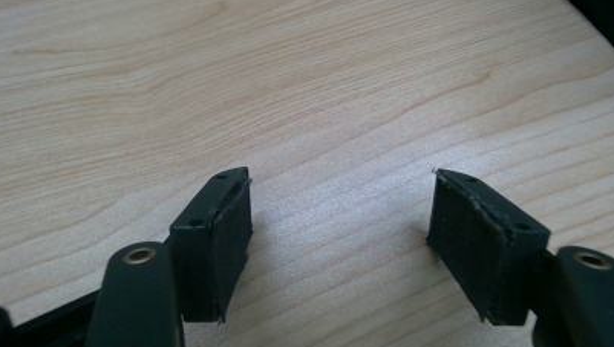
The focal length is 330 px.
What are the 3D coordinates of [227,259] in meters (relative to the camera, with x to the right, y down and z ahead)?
(-0.018, 0.019, 0.075)

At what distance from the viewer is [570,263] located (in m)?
0.055

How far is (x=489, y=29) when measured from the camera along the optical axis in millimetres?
158

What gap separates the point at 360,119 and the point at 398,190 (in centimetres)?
3.3

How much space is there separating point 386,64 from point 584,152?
0.271 feet

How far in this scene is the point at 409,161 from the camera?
12.0 centimetres

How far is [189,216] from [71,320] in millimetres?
28

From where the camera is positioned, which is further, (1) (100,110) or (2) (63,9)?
(2) (63,9)

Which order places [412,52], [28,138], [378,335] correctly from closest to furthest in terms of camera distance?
1. [378,335]
2. [28,138]
3. [412,52]

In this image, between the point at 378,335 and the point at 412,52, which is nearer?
the point at 378,335

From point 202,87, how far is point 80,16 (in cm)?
8.5

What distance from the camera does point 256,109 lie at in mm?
134

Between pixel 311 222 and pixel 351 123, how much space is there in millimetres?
44

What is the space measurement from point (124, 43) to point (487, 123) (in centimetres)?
16.3

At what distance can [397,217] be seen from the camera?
0.109 m

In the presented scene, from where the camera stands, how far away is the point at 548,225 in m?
0.108

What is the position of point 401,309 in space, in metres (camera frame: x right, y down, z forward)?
(0.027, 0.039, 0.095)

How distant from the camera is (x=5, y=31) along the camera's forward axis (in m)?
0.159

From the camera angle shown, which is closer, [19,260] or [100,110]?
[19,260]

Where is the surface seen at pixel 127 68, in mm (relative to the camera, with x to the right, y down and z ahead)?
(-79, -47, 146)

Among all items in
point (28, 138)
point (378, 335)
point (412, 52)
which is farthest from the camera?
point (412, 52)

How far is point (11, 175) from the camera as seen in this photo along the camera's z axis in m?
0.119

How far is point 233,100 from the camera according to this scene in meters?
0.136
